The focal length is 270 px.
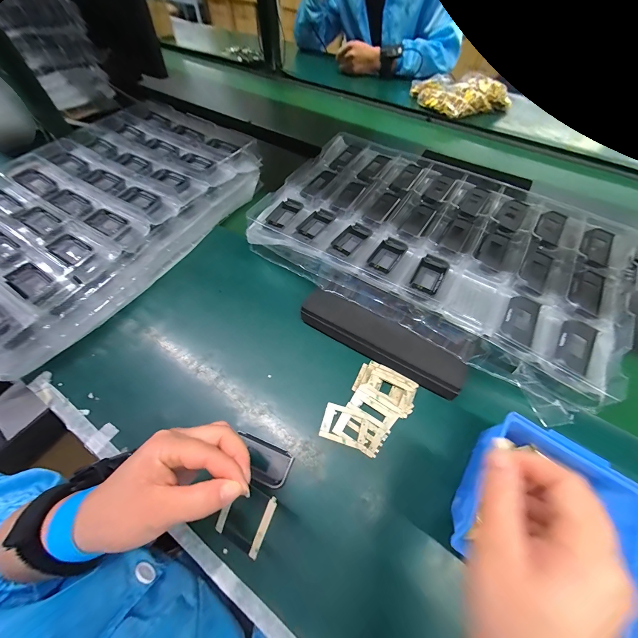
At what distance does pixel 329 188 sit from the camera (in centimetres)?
46.8

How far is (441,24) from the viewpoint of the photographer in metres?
0.887

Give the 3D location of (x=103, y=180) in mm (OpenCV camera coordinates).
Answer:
(-367, -236, 463)

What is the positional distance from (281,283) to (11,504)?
0.350 m

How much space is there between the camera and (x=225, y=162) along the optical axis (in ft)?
1.518

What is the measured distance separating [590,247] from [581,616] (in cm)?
46.0

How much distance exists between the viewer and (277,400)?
1.125 ft

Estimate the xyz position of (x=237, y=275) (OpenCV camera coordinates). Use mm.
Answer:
(-133, -72, 447)

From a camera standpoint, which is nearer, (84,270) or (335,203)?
(84,270)

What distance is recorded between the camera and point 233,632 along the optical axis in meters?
0.268

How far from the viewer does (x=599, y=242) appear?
398mm

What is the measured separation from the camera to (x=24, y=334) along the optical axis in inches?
12.91

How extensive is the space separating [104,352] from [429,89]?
3.348 feet

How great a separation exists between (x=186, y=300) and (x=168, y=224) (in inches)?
4.78

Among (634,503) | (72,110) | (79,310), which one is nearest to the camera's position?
(634,503)

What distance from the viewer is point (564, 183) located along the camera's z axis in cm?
73.6

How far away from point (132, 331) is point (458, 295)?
46.5 cm

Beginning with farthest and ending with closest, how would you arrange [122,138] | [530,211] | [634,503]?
[122,138] → [530,211] → [634,503]

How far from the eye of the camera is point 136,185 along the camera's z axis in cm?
43.8

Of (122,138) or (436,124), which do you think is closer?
(122,138)

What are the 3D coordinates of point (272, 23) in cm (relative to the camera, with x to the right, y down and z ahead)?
(-14.5, -92.8, 85.4)

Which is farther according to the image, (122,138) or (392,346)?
(122,138)

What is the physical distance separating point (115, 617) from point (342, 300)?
14.01 inches
